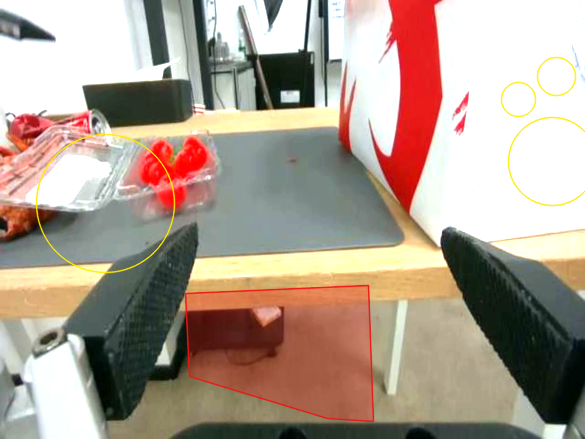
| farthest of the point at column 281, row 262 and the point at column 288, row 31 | the point at column 288, row 31 |
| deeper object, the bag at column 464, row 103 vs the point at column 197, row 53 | the point at column 197, row 53 |
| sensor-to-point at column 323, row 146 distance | 48 cm |
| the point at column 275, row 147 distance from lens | 48 cm |
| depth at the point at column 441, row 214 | 22 cm |
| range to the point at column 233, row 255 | 23 cm |
